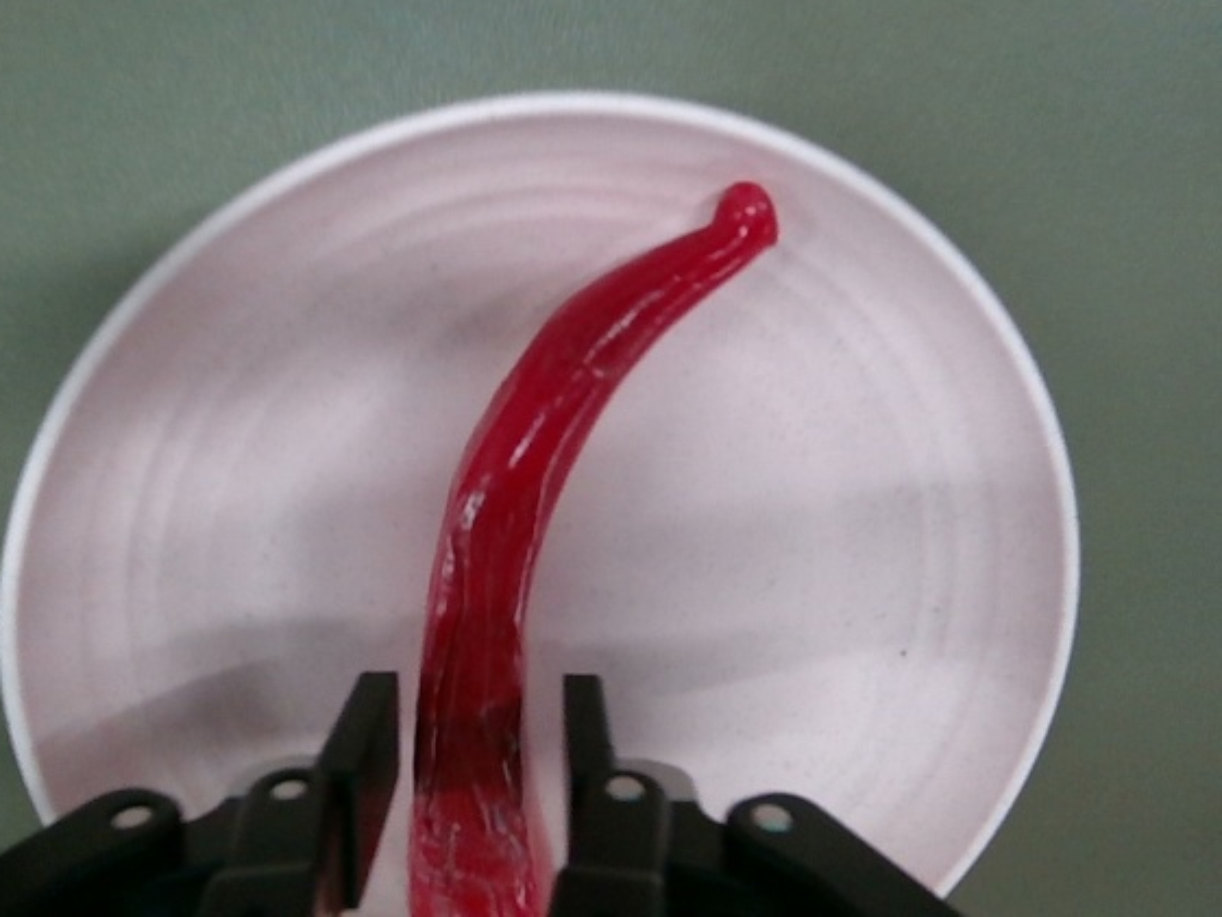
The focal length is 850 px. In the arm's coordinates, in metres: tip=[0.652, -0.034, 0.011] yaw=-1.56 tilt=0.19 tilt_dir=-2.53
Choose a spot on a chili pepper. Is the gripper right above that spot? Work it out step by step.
Chili pepper: at (536, 504)
Where the gripper would land: (478, 723)
Gap right in the picture ≈ 0.012 m
Gap up in the picture ≈ 0.044 m
Picture right, in the arm's axes = (cos(yaw), sin(yaw)) = (cos(-1.56), sin(-1.56)) = (0.011, -1.000)
Picture up, in the arm's axes = (-sin(yaw), cos(yaw)) = (1.000, 0.011)
Move = gap right × picture right + gap up × picture up = 0.012 × (0.011, -1.000) + 0.044 × (1.000, 0.011) = (0.044, -0.012) m
Goal = tip + move = (0.652, -0.034) + (0.044, -0.012) = (0.696, -0.046) m
Distance to move = √(0.044² + (-0.012)²) = 0.046 m
Lined up (within 0.02 m)? 0.046 ≥ 0.02, so no
